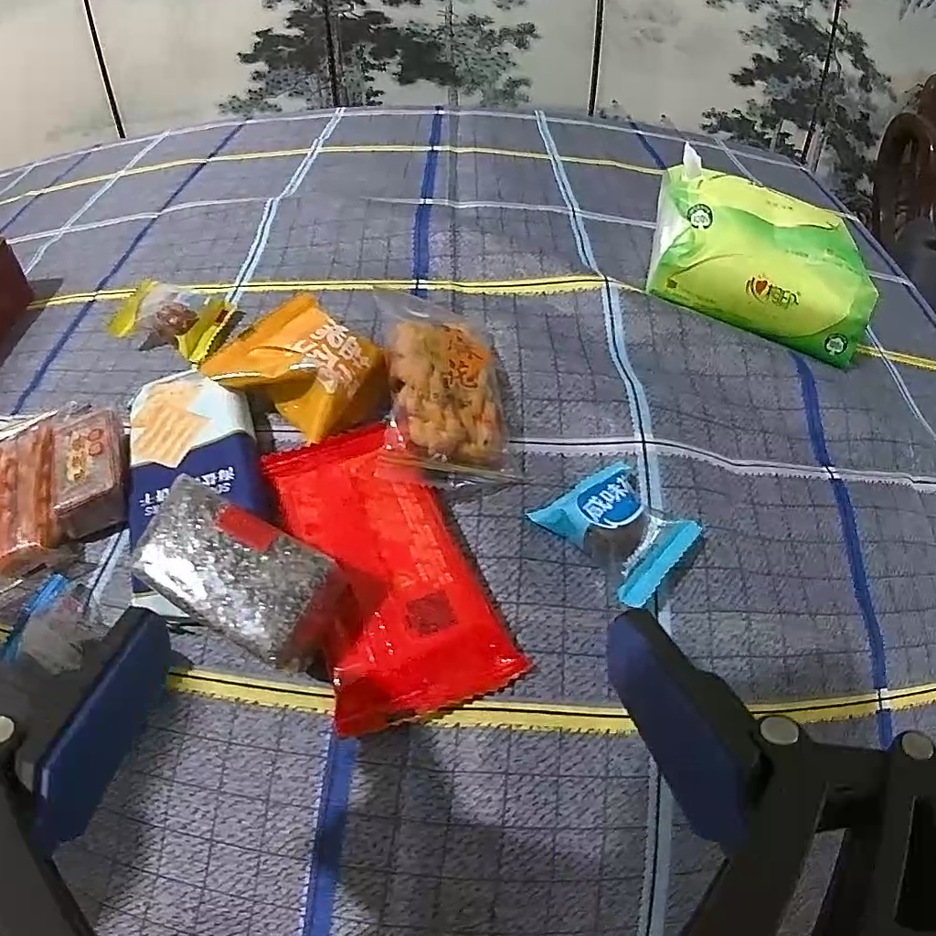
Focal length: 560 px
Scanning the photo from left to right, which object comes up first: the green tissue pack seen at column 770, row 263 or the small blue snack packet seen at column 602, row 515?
The small blue snack packet

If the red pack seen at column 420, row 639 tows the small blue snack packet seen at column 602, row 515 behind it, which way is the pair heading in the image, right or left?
Left

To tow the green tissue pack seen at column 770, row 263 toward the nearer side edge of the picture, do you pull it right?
Yes

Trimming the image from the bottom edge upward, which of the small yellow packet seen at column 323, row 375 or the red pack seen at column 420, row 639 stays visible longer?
The small yellow packet

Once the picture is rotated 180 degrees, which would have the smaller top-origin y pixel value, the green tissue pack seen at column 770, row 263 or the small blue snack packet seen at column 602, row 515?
The small blue snack packet

